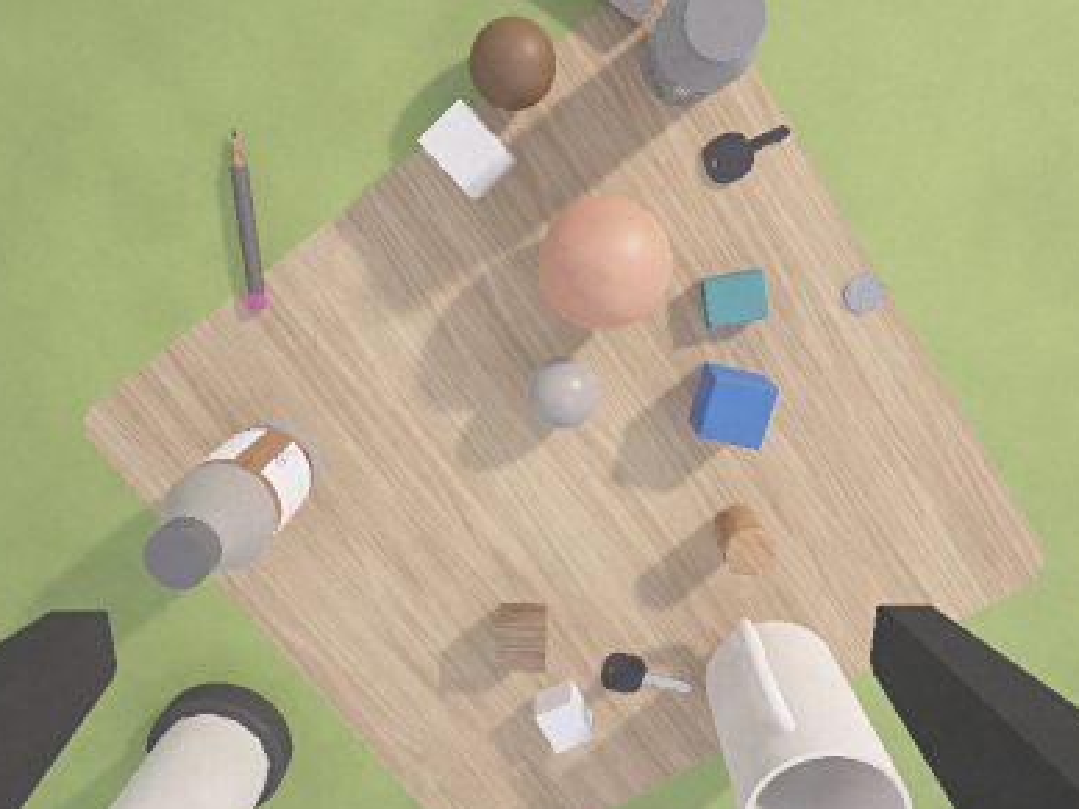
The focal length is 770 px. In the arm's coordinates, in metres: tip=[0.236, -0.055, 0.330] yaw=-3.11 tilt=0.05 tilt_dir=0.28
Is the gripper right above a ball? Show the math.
Ball: pixel (604, 262)
Going straight down, the gripper lands at: (550, 292)
Error right in the picture ≈ 0.027 m
Error up in the picture ≈ 0.023 m
Picture right, in the arm's axes = (cos(yaw), sin(yaw)) = (cos(-3.11), sin(-3.11)) = (-1.000, -0.032)
Picture up, in the arm's axes = (-sin(yaw), cos(yaw)) = (0.032, -1.000)
Move = error right * picture right + error up * picture up = 0.027 * (-1.000, -0.032) + 0.023 * (0.032, -1.000) = (-0.026, -0.024) m
Goal = tip + move = (0.236, -0.055) + (-0.026, -0.024) = (0.210, -0.079) m
Length of the move = sqrt((-0.026)^2 + (-0.024)^2) = 0.035 m
Lined up (within 0.02 m)? 0.035 >= 0.02, so no
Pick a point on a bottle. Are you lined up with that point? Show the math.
Bottle: pixel (704, 37)
Going straight down, the gripper lands at: (550, 292)
Error right in the picture ≈ 0.060 m
Error up in the picture ≈ 0.112 m
Picture right, in the arm's axes = (cos(yaw), sin(yaw)) = (cos(-3.11), sin(-3.11)) = (-1.000, -0.032)
Picture up, in the arm's axes = (-sin(yaw), cos(yaw)) = (0.032, -1.000)
Move = error right * picture right + error up * picture up = 0.060 * (-1.000, -0.032) + 0.112 * (0.032, -1.000) = (-0.056, -0.114) m
Goal = tip + move = (0.236, -0.055) + (-0.056, -0.114) = (0.180, -0.169) m
Length of the move = sqrt((-0.056)^2 + (-0.114)^2) = 0.127 m
Lined up (within 0.02 m)? 0.127 >= 0.02, so no
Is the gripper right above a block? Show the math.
Block: pixel (468, 148)
Going straight down, the gripper lands at: (550, 292)
Error right in the picture ≈ -0.039 m
Error up in the picture ≈ 0.074 m
Picture right, in the arm's axes = (cos(yaw), sin(yaw)) = (cos(-3.11), sin(-3.11)) = (-1.000, -0.032)
Picture up, in the arm's axes = (-sin(yaw), cos(yaw)) = (0.032, -1.000)
Move = error right * picture right + error up * picture up = -0.039 * (-1.000, -0.032) + 0.074 * (0.032, -1.000) = (0.041, -0.073) m
Goal = tip + move = (0.236, -0.055) + (0.041, -0.073) = (0.277, -0.128) m
Length of the move = sqrt(0.041^2 + (-0.073)^2) = 0.084 m
Lined up (within 0.02 m)? 0.084 >= 0.02, so no
